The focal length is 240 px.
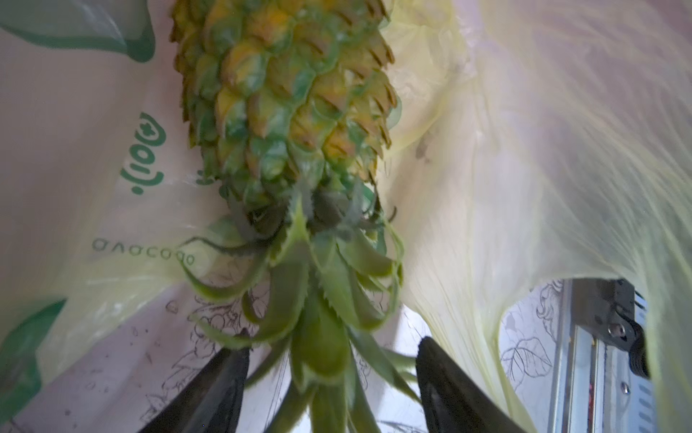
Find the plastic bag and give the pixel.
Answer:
(524, 150)

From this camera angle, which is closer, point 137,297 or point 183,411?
point 183,411

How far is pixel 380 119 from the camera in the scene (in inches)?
3.80

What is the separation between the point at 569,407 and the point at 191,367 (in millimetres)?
300

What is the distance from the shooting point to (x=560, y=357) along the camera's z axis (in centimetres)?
21.6

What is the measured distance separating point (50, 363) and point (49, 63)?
14.4cm

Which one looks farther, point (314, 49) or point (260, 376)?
point (260, 376)

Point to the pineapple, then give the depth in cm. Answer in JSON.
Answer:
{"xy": [285, 112], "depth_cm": 8.5}

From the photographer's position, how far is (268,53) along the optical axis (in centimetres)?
8.4

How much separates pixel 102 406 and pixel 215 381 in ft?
0.310

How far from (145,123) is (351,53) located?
12.8 cm

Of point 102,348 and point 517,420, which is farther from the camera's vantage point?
point 517,420

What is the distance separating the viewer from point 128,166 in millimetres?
134

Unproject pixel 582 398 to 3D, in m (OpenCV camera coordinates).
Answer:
(0.220, 0.155, 0.215)

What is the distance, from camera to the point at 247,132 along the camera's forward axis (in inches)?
3.50

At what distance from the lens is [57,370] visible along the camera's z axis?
0.110 metres

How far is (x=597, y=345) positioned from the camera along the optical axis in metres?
0.233

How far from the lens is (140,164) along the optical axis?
0.448ft

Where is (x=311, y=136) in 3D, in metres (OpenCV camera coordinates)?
(-0.008, -0.025, 0.086)
